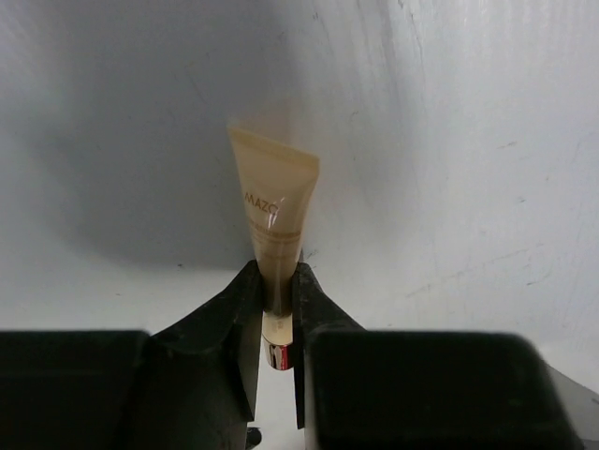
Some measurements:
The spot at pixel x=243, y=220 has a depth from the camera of 5 inches.
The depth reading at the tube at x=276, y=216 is 4 inches.
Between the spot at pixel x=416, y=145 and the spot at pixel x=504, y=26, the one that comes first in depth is the spot at pixel x=504, y=26.
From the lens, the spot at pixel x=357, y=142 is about 4 inches away.
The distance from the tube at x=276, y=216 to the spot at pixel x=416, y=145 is 2 inches.
